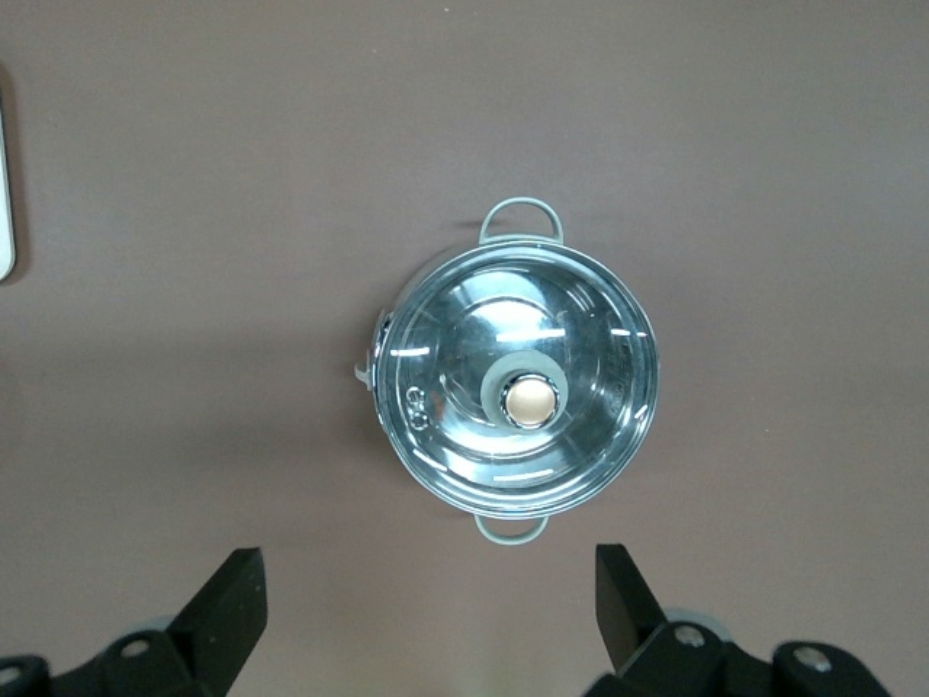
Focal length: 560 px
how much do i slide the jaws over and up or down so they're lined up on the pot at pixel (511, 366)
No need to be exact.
0.05 metres right and 0.02 metres up
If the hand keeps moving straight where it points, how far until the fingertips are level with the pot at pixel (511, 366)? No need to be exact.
approx. 0.27 metres
